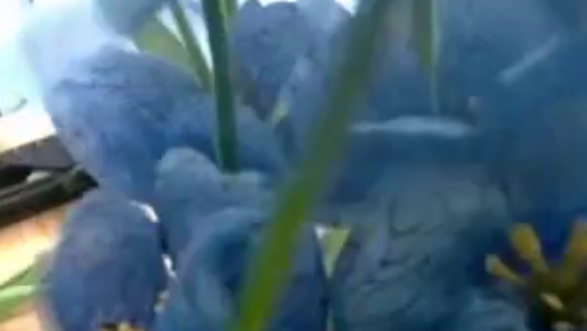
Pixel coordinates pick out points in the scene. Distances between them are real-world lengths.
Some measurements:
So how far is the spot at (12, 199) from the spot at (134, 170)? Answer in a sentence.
The 3D distance between the spot at (12, 199) and the spot at (134, 170) comes to 45.0 cm.
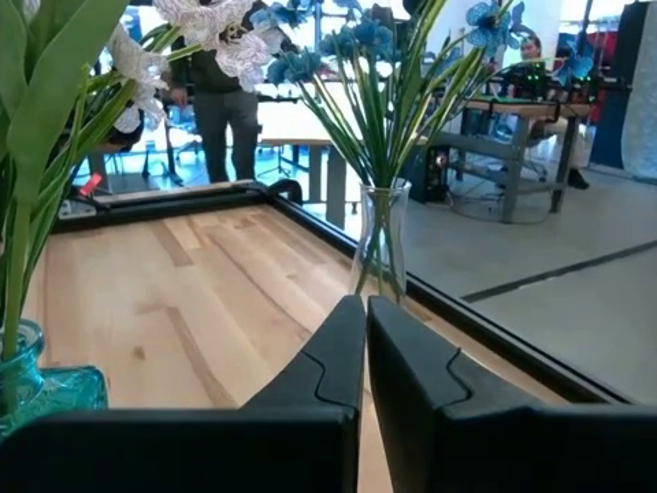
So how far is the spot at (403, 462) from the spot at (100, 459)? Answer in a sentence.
The 3D distance between the spot at (403, 462) and the spot at (100, 459) comes to 5.7 cm.
